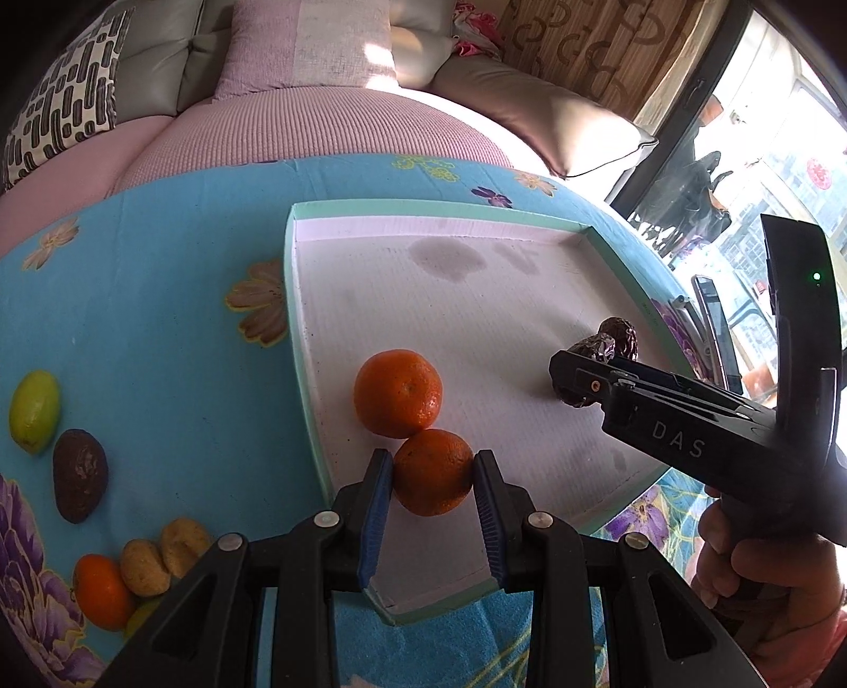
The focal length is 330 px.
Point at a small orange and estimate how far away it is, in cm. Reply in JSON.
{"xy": [433, 472], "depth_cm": 11.7}
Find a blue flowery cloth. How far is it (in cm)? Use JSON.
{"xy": [158, 296], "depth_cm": 15.2}
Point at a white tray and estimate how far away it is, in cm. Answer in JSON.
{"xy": [476, 317], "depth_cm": 20.9}
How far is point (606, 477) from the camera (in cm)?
17.5
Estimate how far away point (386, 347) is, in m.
0.177
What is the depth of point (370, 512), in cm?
8.2
